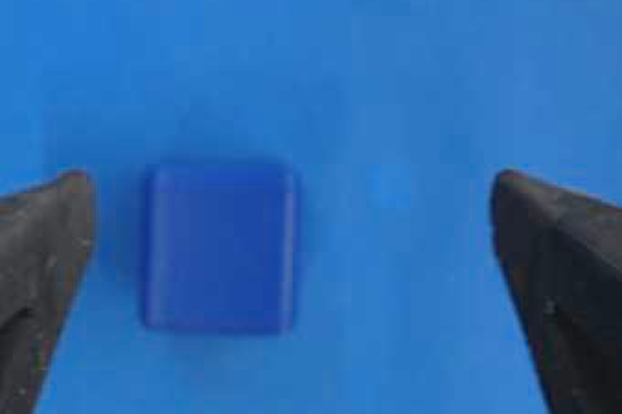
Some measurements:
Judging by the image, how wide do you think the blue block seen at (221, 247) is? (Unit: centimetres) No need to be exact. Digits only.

4

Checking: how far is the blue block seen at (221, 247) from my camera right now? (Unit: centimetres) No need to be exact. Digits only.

29

